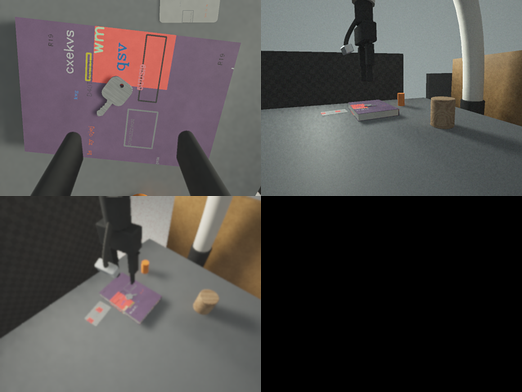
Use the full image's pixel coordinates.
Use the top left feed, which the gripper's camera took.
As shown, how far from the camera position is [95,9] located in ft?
0.60

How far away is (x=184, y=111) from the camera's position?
19.0 centimetres

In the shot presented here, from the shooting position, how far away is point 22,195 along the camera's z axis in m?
0.25

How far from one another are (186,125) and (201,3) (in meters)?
0.12

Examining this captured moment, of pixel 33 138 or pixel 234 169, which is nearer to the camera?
pixel 33 138

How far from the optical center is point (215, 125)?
0.638 feet

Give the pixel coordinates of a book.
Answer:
(145, 61)

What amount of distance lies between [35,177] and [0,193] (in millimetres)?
56

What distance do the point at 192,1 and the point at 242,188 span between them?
0.23 metres

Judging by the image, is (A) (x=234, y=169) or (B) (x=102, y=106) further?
(A) (x=234, y=169)

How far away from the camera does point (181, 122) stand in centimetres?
19.4

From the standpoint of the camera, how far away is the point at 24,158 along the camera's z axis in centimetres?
23.5

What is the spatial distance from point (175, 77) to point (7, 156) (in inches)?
8.40

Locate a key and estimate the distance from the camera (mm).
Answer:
[115,93], 182 mm

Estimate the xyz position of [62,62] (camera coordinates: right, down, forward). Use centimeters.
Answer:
(-6.1, -3.2, 17.6)

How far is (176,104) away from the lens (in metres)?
0.19

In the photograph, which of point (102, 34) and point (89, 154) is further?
point (89, 154)

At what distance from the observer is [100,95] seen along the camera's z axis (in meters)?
0.19

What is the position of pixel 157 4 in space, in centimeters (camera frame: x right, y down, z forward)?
(2.4, -8.5, 18.1)
